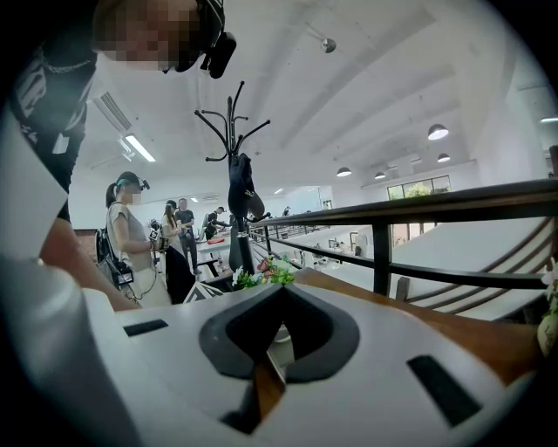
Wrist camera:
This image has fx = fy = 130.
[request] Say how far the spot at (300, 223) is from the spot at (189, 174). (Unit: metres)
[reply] 4.34 m
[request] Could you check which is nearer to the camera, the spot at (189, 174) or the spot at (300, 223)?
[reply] The spot at (300, 223)
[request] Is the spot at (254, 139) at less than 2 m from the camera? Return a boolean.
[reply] False
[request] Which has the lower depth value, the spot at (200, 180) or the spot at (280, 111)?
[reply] The spot at (280, 111)
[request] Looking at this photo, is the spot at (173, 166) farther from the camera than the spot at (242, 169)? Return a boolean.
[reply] True
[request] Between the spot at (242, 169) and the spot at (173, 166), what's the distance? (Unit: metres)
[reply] 4.52 m
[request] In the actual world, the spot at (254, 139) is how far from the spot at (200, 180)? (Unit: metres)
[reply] 2.15 m
